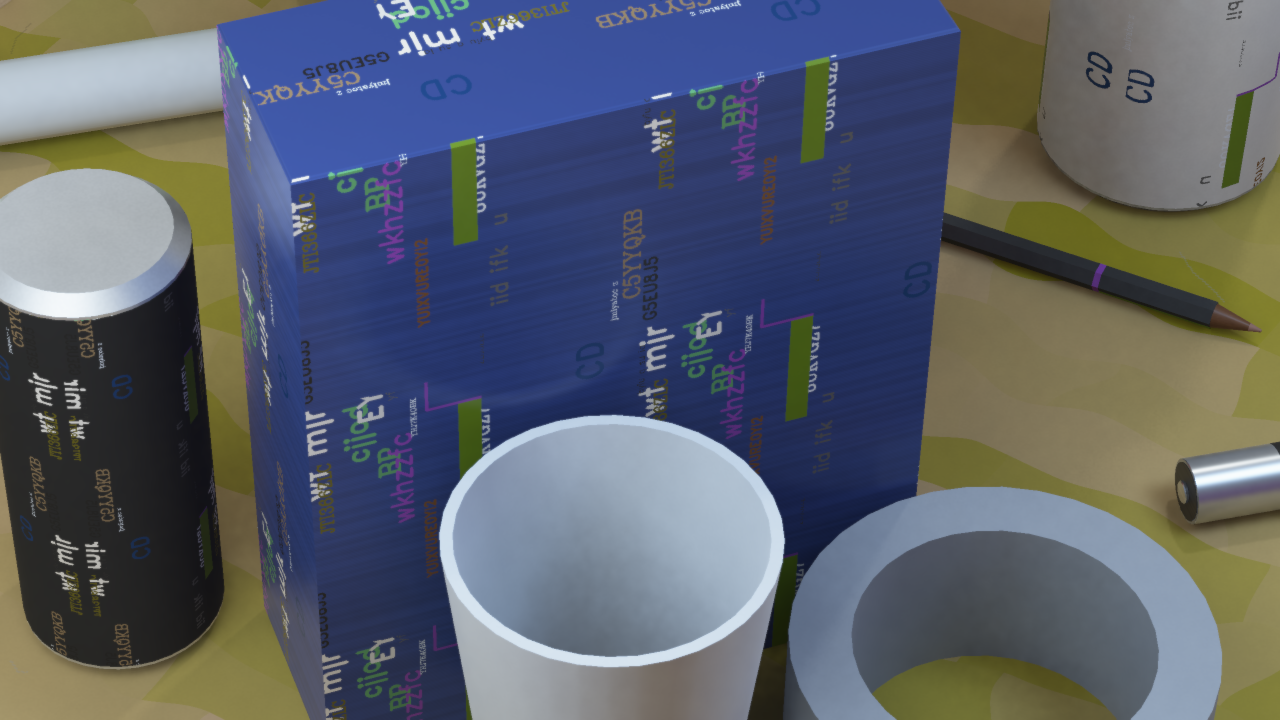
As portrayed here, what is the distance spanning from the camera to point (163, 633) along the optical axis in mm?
965

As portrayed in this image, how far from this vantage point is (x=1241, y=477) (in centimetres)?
100.7

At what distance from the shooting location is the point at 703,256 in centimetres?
87.4

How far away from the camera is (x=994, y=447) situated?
1.04 metres

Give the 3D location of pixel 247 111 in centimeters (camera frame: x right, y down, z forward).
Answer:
(-8.9, -5.6, 84.1)

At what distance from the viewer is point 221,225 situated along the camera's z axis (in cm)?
109.9

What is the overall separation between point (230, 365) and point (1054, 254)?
0.789 ft

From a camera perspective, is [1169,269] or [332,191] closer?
[332,191]

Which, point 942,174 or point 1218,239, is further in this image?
point 1218,239

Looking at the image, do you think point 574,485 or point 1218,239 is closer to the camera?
point 574,485

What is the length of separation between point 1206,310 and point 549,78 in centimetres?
29.7

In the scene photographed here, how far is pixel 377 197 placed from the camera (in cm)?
82.4

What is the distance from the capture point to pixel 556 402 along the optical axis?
0.89 metres

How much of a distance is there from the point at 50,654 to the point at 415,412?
0.16 m

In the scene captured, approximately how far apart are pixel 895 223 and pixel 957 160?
239mm

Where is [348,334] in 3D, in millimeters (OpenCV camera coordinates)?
(-67, -6, 850)

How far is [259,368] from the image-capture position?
90.8 centimetres
